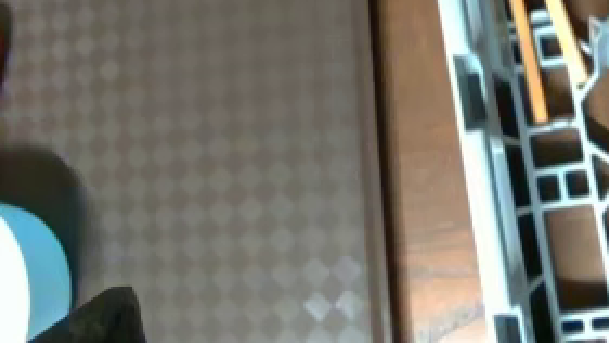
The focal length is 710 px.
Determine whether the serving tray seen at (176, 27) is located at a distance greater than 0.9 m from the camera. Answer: no
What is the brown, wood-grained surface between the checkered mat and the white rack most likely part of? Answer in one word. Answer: Table
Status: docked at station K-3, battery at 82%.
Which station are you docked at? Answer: I am docked at station K-3.
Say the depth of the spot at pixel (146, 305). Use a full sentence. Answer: The spot at pixel (146, 305) sits 0.42 m from the camera.
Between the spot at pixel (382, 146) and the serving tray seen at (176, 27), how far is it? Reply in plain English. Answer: Straight-line distance, the serving tray seen at (176, 27) to the spot at pixel (382, 146): 0.14 m.
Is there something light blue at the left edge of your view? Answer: Yes, a rounded light blue object.
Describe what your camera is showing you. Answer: A blurry view of a grey-brown checkered surface beside a brown wooden strip, with a white openwork rack on the right and a rounded blue and white object at the lower left.
